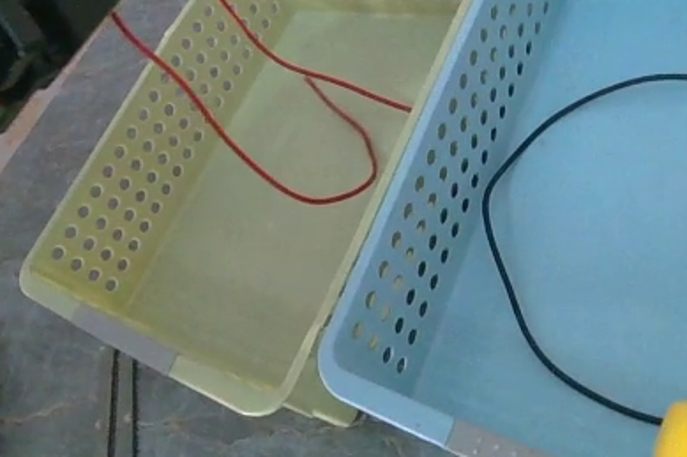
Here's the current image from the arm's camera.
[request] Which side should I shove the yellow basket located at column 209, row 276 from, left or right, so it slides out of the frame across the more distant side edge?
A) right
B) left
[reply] B
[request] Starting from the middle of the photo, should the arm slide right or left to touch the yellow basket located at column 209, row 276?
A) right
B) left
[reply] B
